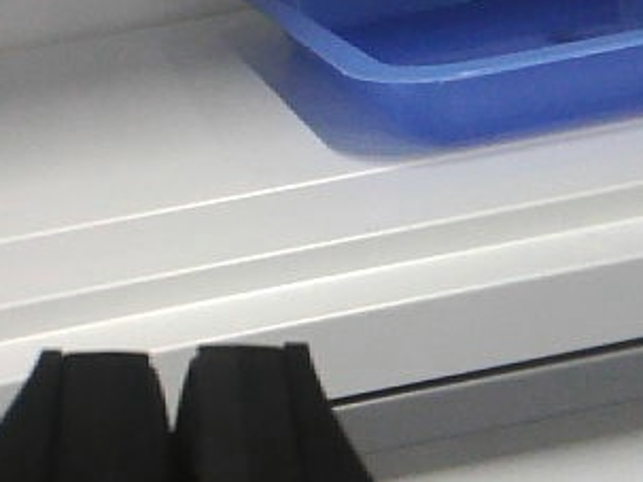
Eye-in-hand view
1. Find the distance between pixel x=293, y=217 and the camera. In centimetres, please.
31.9 centimetres.
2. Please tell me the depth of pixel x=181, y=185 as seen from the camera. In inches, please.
14.0 inches.
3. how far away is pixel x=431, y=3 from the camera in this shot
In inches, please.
22.4 inches.
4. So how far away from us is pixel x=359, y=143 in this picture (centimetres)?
37.8 centimetres.
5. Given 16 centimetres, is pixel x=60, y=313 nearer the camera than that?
No.
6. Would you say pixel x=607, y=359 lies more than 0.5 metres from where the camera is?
No.
